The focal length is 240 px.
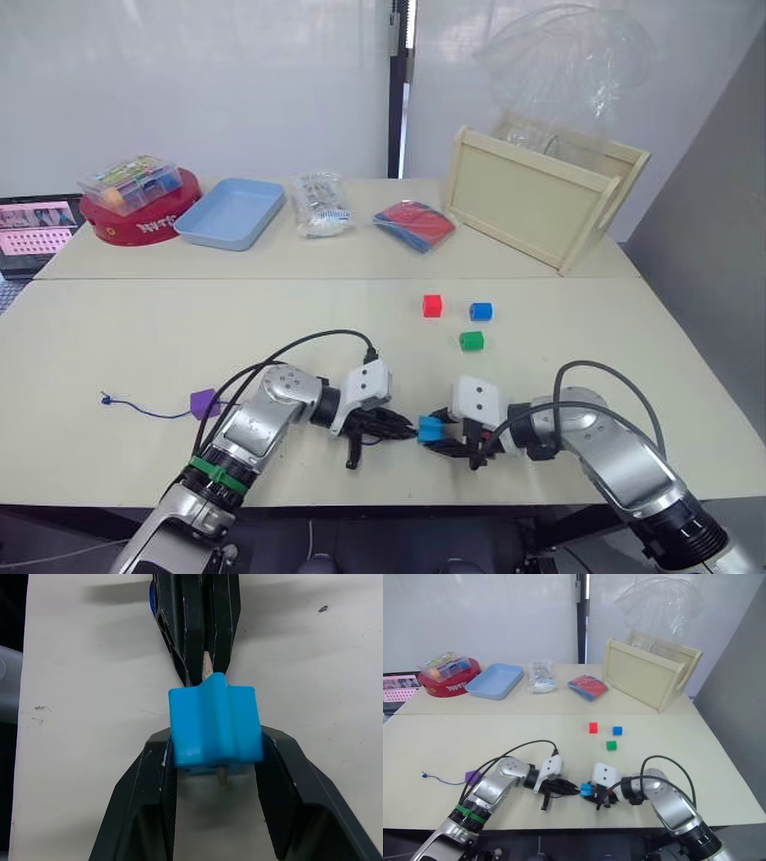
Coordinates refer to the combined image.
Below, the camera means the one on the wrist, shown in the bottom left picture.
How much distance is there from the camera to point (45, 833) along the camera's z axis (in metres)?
0.090

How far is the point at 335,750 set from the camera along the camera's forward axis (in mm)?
105

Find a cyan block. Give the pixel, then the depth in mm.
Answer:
(216,731), 73 mm

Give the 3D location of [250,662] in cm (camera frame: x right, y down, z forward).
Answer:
(3.0, -2.8, 12.0)

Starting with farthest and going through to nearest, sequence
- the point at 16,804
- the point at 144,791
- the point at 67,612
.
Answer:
the point at 67,612 → the point at 16,804 → the point at 144,791

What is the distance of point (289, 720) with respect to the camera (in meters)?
0.110

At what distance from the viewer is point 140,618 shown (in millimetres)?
130

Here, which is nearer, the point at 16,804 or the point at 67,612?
the point at 16,804

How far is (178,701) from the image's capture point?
8.3 cm

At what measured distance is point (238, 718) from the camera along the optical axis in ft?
0.254

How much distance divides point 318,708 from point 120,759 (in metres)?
0.095

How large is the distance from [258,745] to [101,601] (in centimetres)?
12.1

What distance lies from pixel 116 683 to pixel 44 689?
0.115ft

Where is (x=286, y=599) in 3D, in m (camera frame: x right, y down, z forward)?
(0.056, -0.068, 0.137)

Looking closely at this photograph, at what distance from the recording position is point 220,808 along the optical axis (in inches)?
3.55

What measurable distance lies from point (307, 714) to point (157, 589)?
88 millimetres

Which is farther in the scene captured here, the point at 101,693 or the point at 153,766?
the point at 101,693

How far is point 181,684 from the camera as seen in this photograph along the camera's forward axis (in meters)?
0.115
